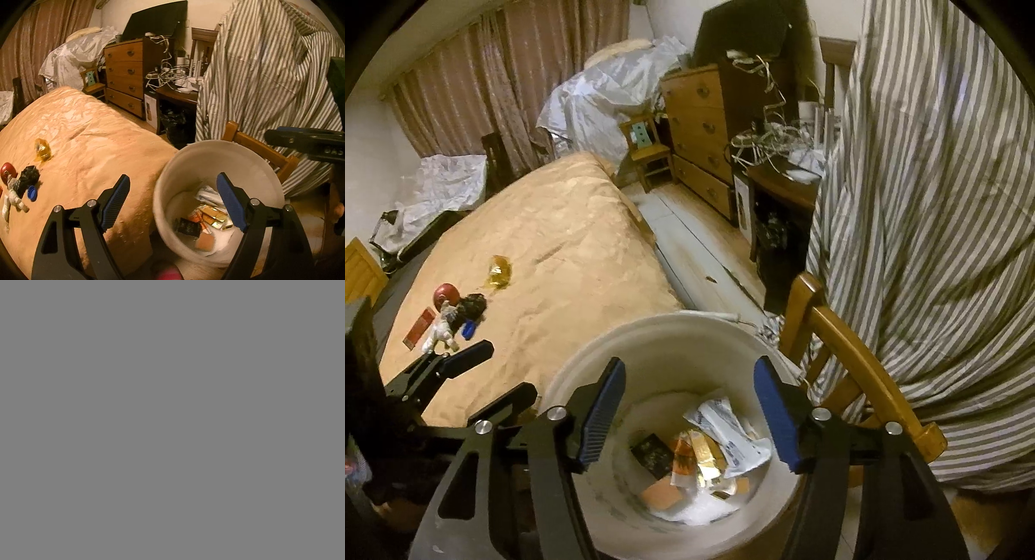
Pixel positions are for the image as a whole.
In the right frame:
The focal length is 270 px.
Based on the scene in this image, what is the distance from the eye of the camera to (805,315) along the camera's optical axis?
0.930 ft

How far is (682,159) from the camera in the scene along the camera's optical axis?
1.597 meters

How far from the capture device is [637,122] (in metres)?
1.710

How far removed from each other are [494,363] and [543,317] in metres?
0.118

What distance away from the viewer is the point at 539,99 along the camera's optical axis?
1.704 meters

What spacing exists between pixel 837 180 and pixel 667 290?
47.0 cm

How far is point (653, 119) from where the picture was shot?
1.717 meters

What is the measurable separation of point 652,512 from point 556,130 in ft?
8.125

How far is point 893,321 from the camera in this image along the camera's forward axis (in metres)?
0.439

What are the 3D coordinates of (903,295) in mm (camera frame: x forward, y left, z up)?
(407, -430, -8)

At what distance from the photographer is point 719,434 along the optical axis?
31.0 cm

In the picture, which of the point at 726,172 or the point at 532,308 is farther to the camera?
the point at 726,172

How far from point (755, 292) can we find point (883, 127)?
2.580ft

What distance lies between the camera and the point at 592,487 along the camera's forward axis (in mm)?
229

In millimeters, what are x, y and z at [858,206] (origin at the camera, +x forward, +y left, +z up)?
(437, -340, 172)

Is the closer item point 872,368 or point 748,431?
point 872,368

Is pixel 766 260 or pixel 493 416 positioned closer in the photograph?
pixel 493 416
